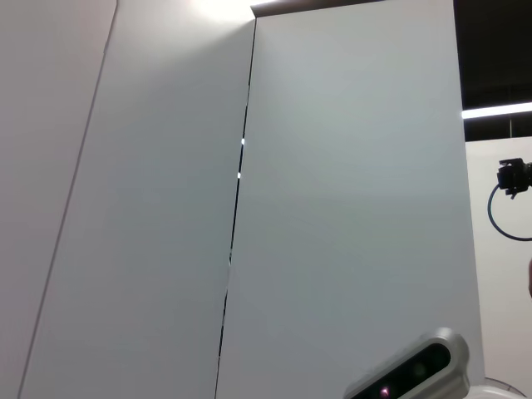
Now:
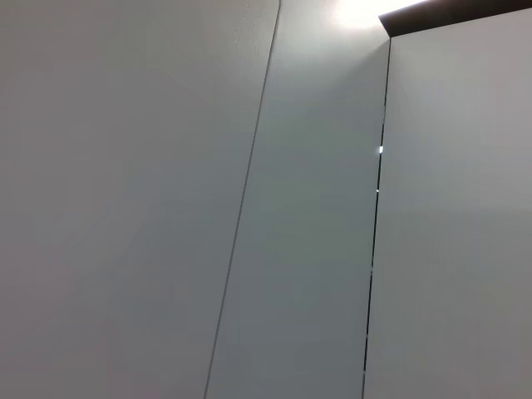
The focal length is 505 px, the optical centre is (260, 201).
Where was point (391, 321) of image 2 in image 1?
[248, 310]
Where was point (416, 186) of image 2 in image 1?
[277, 171]
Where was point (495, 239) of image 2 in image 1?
[349, 226]
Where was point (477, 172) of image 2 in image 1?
[335, 159]
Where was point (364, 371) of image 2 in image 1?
[218, 365]
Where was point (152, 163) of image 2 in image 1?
out of view
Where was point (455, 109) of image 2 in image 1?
[316, 95]
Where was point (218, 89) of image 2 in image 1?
[41, 36]
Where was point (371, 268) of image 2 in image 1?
[230, 256]
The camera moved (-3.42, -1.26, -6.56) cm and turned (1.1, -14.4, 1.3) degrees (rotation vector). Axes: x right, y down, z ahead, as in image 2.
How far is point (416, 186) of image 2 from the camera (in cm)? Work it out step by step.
Same point in image 1: (277, 171)
Lens distortion: small
Corrected for the turn = (277, 171) rotated by (-1.1, 14.4, -1.3) degrees = (407, 178)
Shift in x = 407 − 416 = -9 px, too small to triangulate
Depth by eye ≈ 94.9 cm
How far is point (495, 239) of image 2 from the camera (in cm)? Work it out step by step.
Same point in image 1: (349, 226)
Lens distortion: small
Corrected for the turn = (349, 226) rotated by (-1.1, 14.4, -1.3) degrees = (490, 234)
Shift in x = 490 − 495 = -5 px, too small to triangulate
Depth by eye ≈ 83.6 cm
